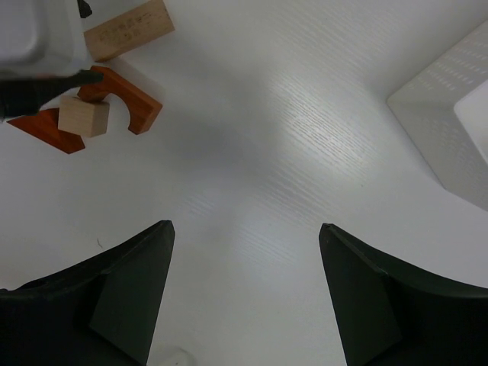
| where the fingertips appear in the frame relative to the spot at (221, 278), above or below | Above |
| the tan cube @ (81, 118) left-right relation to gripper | Left |
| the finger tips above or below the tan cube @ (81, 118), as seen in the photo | Below |
